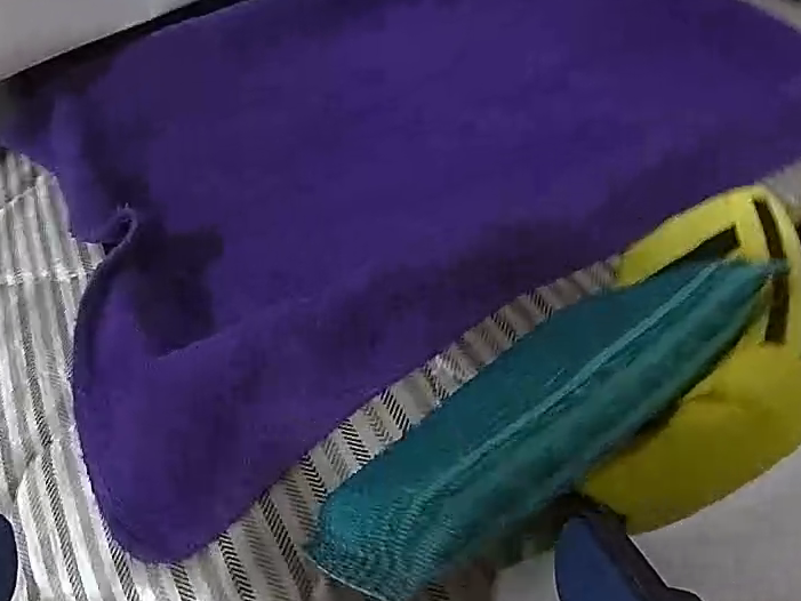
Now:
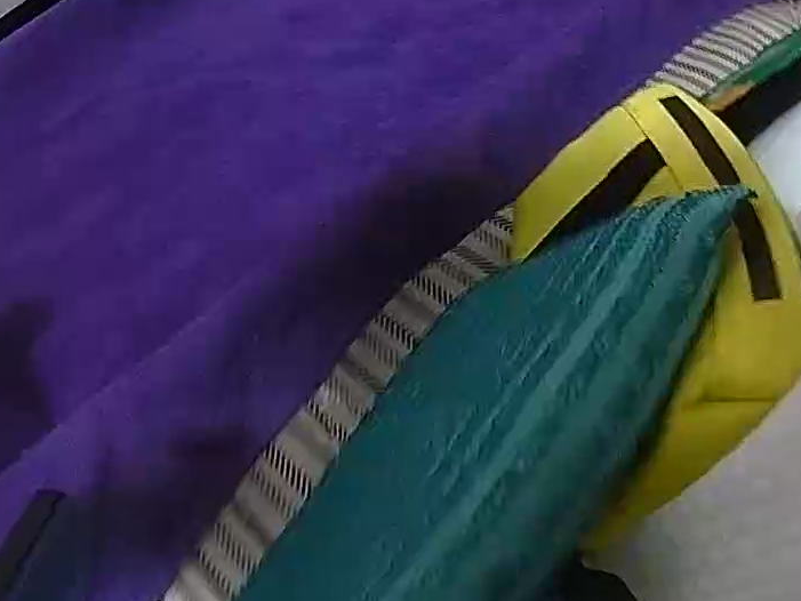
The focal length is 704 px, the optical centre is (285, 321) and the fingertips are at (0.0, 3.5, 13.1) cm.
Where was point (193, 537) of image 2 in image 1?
[306, 446]
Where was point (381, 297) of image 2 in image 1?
[499, 302]
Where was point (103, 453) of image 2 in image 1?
[251, 362]
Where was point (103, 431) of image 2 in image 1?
[252, 347]
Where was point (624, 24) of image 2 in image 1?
[748, 130]
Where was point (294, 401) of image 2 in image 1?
[412, 363]
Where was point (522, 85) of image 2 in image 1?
[651, 160]
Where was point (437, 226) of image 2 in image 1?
[554, 257]
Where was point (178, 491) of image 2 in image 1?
[300, 409]
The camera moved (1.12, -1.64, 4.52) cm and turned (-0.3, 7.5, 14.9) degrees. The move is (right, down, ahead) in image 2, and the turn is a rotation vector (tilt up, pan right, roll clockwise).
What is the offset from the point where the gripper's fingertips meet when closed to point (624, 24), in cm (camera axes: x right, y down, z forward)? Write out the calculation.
In image 1: (748, 130)
Lens distortion: too large to triangulate
Depth by eye ~ 20.0 cm
Right of the camera ~ 11.3 cm
Down from the camera ~ -9.9 cm
Offset = (right, down, depth) - fingertips = (11.3, -9.9, 20.0) - (0.0, 3.5, 13.1) = (11.3, -13.4, 6.9) cm
Between the fingers? no
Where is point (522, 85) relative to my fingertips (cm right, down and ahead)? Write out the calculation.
In image 1: (651, 160)
Lens distortion: too large to triangulate
Depth by eye ~ 18.3 cm
Right of the camera ~ 6.7 cm
Down from the camera ~ -6.7 cm
Offset = (right, down, depth) - fingertips = (6.7, -6.7, 18.3) - (0.0, 3.5, 13.1) = (6.7, -10.2, 5.2) cm
Between the fingers? no
